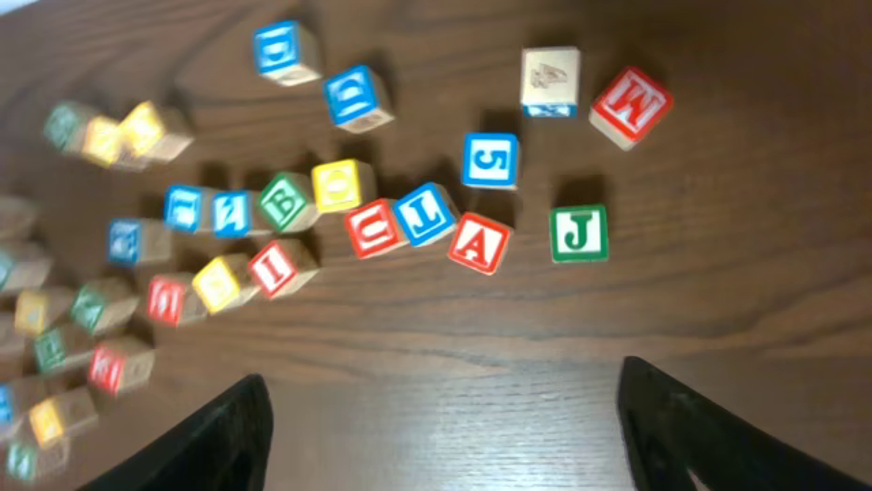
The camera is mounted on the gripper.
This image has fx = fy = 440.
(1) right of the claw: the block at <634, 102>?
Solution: yes
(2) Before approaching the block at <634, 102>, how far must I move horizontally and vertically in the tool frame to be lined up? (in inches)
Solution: right: 4.2 inches and up: 1.7 inches
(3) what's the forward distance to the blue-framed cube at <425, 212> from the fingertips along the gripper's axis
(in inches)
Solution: roughly 7.1 inches
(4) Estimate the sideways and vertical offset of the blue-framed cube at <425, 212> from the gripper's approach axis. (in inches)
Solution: left: 0.2 inches and down: 0.9 inches
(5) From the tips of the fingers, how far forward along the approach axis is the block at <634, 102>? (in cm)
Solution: roughly 17.2 centimetres
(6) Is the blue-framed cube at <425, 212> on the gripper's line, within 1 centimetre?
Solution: no
